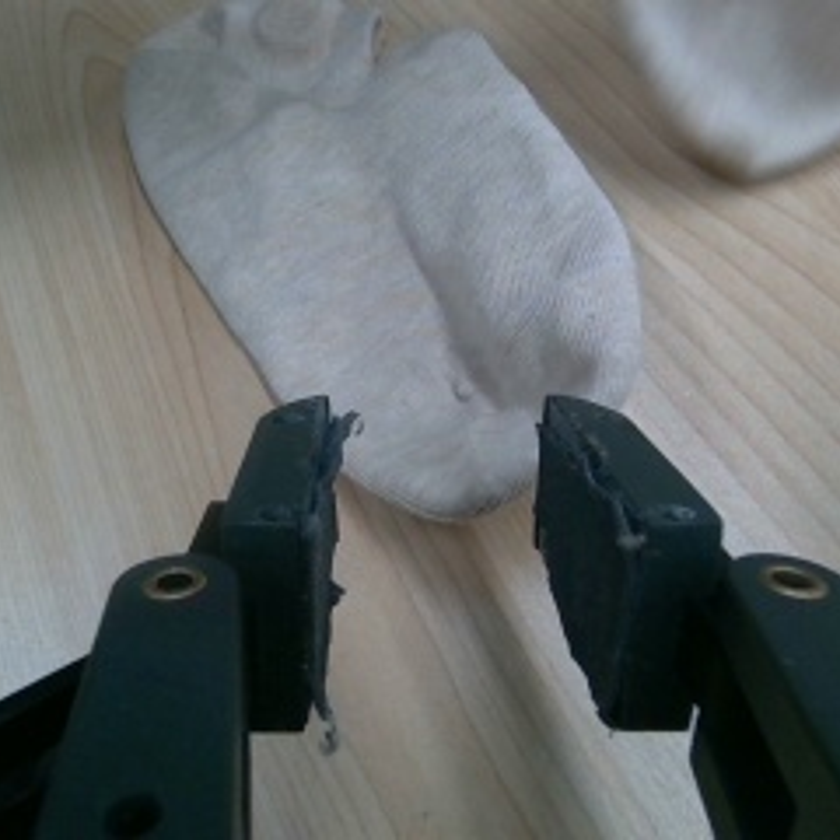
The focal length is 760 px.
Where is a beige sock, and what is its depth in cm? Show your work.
Location: (386, 211)
Endpoints: (239, 335), (539, 116)
Size in pixels = sqrt((539 - 239)**2 + (335 - 116)**2) = 371 px
Actual size ~ 7.9 cm
Distance from the camera = focal length * actual size / size in pixels = 760 * 7.9 / 371 = 16.2 cm
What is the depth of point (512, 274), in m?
0.14
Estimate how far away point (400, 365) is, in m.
0.16
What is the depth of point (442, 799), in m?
0.12
